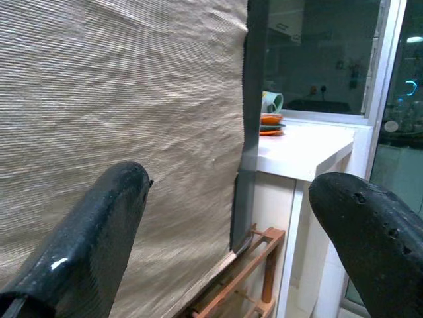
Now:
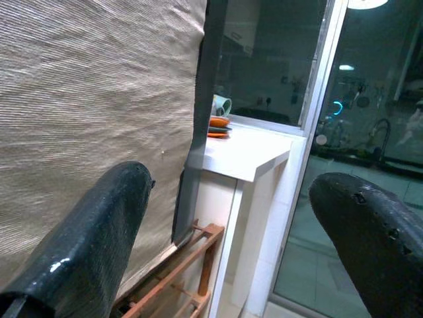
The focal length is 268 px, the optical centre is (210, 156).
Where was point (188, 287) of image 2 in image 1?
[252, 293]
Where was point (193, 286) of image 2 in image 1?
[257, 292]
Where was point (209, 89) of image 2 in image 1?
[257, 88]
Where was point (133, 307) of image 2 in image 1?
[195, 317]
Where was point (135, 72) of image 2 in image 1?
[178, 82]
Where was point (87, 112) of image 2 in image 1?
[135, 129]
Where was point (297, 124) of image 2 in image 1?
[360, 112]
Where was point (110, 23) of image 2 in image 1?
[150, 37]
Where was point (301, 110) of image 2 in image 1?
[363, 96]
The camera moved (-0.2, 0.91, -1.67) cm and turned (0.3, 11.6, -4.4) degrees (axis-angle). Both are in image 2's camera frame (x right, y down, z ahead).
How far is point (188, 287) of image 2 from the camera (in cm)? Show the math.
In image 1: (252, 293)
Lens distortion: small
Without the rotation = (252, 293) rotated by (-0.3, -11.6, 4.4) degrees = (187, 295)
Disparity in y = 295 - 287 = 8 px, too small to triangulate
Depth by eye ≈ 61.7 cm
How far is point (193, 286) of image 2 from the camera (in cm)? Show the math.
In image 1: (257, 292)
Lens distortion: small
Without the rotation = (257, 292) rotated by (-0.3, -11.6, 4.4) degrees = (192, 293)
Disparity in y = 293 - 286 = 7 px, too small to triangulate
Depth by eye ≈ 63.6 cm
